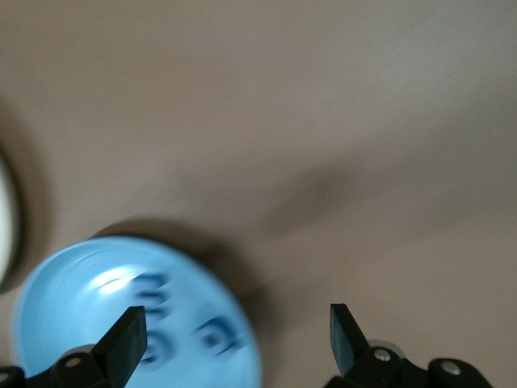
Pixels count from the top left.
The hand-frame displacement from the fingertips to the blue plate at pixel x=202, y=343 is 0.035 m to the left, 0.068 m down and 0.078 m forward.
